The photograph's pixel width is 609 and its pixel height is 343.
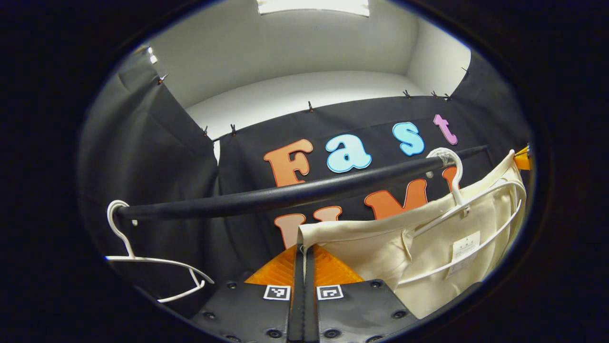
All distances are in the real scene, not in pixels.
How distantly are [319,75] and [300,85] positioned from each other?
0.436 meters

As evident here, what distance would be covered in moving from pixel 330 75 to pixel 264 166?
195.0 centimetres

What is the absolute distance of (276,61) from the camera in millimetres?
1520

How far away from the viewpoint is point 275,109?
1.631m

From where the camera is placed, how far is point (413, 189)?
598 millimetres

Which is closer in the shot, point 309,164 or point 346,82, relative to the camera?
point 309,164

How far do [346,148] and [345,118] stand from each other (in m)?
0.277

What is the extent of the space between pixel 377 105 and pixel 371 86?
1150 mm

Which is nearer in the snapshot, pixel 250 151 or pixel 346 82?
pixel 250 151

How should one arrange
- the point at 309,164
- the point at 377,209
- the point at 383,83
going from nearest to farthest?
1. the point at 377,209
2. the point at 309,164
3. the point at 383,83

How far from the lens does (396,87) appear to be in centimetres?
155.4

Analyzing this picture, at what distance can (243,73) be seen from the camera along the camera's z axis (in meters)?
1.538

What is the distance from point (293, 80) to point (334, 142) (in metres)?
1.631

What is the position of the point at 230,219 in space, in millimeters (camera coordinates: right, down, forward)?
(-393, 278, 700)

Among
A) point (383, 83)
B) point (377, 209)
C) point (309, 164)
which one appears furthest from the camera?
point (383, 83)

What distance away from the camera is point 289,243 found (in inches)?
25.74

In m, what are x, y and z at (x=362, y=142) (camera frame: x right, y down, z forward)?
(0.316, -0.187, 0.776)

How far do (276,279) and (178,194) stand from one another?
2.058 feet

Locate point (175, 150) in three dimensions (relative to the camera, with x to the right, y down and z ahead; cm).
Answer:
(-57.2, -11.3, 48.9)

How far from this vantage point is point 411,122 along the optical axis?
0.734m

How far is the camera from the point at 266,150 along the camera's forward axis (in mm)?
868

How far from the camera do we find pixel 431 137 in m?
0.650

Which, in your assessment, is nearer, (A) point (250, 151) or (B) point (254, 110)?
(A) point (250, 151)
